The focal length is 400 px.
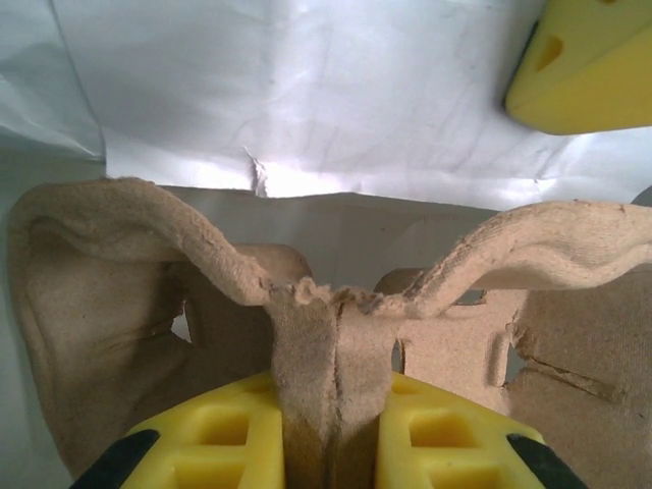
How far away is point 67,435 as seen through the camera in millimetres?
107

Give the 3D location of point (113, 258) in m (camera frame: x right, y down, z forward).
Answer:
(-0.047, 0.003, 0.087)

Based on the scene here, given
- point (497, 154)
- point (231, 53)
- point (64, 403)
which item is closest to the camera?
point (231, 53)

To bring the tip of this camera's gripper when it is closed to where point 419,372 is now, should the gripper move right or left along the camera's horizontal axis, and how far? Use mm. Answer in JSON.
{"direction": "right", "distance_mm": 25}

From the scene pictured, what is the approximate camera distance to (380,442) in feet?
0.20

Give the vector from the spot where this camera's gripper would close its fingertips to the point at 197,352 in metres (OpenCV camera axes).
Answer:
(-0.039, -0.003, 0.021)

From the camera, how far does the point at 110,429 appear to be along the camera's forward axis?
110 mm

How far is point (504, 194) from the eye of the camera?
0.299 feet

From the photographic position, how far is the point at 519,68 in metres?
0.07

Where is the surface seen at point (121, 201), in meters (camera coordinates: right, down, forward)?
(-0.036, -0.007, 0.069)

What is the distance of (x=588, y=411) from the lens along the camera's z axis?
0.12 m

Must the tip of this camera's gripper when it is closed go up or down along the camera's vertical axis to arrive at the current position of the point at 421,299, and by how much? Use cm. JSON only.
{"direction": "up", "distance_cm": 2.5}

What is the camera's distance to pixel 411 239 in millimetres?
223

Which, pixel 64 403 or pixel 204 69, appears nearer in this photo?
pixel 204 69

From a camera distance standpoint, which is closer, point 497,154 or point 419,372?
point 497,154

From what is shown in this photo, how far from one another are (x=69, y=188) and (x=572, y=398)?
0.469 feet

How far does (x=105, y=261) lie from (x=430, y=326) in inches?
3.43

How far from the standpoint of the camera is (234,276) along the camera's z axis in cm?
6.5

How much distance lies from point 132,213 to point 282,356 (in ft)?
0.12

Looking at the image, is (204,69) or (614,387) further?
(614,387)

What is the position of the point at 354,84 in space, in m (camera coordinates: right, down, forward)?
(0.005, -0.028, 0.069)

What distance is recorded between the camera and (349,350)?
2.63 inches

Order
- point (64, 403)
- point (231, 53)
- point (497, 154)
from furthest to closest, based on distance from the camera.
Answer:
1. point (64, 403)
2. point (497, 154)
3. point (231, 53)

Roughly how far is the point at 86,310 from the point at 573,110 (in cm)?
11.8

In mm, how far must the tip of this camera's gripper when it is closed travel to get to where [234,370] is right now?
30

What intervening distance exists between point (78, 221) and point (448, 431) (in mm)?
79

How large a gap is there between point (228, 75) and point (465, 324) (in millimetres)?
90
